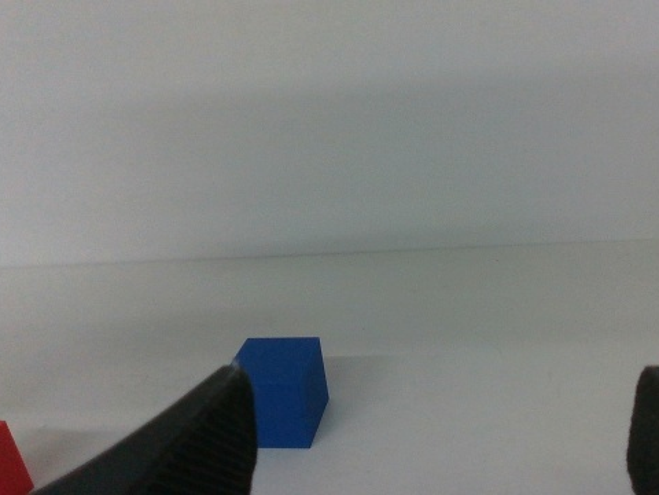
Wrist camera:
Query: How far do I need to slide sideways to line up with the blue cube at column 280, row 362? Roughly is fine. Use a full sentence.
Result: The side-to-side move that centers the gripper on the blue cube at column 280, row 362 is 0.09 meters to the left.
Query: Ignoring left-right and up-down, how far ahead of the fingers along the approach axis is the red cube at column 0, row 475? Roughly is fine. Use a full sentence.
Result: The fingertips would draw level with the red cube at column 0, row 475 after a forward move of 0.18 meters.
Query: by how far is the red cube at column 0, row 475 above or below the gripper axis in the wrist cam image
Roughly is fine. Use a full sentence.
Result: According to the wrist camera, the red cube at column 0, row 475 sits relative to the claw's center line at 0.17 meters down.
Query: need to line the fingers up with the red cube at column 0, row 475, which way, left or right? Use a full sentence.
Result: Horizontally, the red cube at column 0, row 475 is offset from the gripper to the left.
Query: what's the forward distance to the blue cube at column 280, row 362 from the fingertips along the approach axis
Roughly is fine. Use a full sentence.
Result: The forward offset of the blue cube at column 280, row 362 from the gripper's fingertips along the approach axis is 0.24 meters.
